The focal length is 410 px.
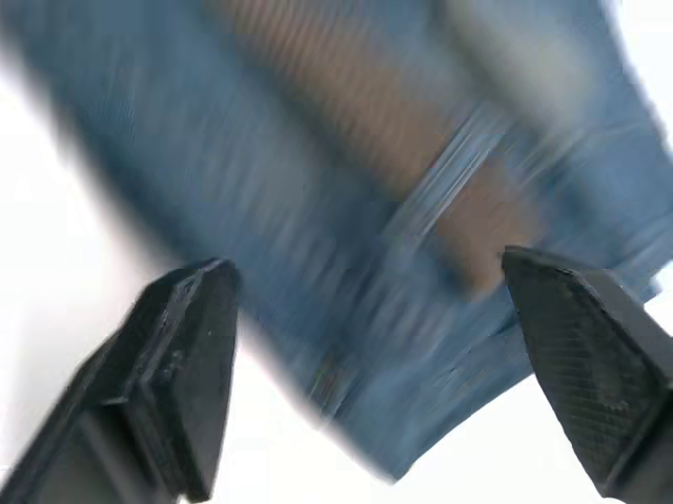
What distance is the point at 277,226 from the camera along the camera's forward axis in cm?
15.0

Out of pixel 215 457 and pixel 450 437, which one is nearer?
pixel 215 457

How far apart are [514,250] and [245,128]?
4.01 inches

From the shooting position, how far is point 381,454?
0.16 m

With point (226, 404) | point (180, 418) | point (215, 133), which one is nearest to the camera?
point (180, 418)

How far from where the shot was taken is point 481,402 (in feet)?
0.56

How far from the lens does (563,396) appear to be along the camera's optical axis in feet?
0.25

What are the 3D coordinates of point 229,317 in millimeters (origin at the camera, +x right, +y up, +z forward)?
(-23, -16, 90)

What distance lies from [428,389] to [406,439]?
0.070 ft

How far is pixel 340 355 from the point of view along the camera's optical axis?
15.5cm

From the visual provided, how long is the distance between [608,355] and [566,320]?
10mm

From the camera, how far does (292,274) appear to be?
0.15 m

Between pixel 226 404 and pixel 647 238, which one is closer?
pixel 226 404

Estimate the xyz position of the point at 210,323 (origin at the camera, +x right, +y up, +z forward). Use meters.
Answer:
(-0.023, -0.014, 0.075)

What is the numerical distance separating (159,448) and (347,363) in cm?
10.0

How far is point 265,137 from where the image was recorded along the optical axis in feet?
0.49

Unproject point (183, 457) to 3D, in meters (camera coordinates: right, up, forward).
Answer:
(-0.023, -0.032, 0.063)

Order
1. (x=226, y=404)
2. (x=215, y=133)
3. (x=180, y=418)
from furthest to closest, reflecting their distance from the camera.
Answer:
(x=215, y=133) → (x=226, y=404) → (x=180, y=418)

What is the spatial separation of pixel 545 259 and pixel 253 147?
0.11m

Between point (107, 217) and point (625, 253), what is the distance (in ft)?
0.74

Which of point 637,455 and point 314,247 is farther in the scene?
point 314,247

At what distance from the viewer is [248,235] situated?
0.15 metres

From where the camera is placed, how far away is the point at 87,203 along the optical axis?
15.5 centimetres
